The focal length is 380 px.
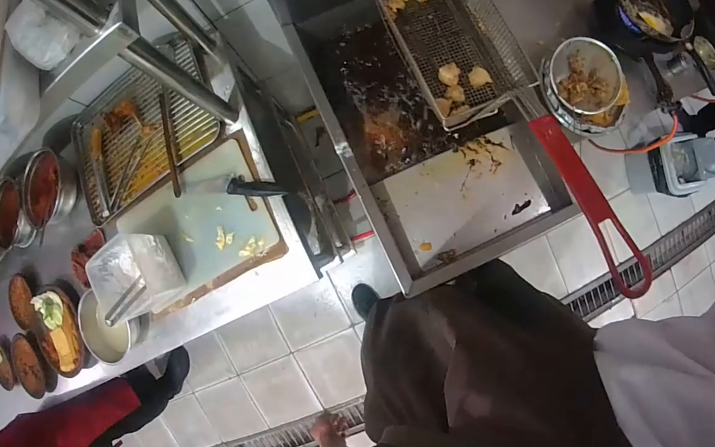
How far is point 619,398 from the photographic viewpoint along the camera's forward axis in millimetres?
166

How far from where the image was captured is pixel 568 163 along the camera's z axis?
1.207 feet

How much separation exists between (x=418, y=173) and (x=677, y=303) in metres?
1.70

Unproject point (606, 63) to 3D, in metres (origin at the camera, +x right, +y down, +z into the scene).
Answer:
(0.611, -0.421, 0.740)

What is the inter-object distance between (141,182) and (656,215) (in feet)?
6.72

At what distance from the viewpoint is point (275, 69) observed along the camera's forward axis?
43.74 inches

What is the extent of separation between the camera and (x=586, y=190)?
352 millimetres

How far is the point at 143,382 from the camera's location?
1.61 metres

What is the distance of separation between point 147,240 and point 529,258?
138.3 cm

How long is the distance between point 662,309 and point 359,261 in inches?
61.34

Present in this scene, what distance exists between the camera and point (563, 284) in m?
1.42

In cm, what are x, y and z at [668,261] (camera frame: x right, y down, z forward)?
(157.3, 18.0, 143.8)

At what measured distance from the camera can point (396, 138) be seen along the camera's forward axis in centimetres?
80.7

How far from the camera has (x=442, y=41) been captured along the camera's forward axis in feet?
2.10

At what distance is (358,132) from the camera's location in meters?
0.82

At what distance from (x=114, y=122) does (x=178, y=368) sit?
53.64 inches

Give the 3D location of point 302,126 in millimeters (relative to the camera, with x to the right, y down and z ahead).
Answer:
(-226, -391, 1482)
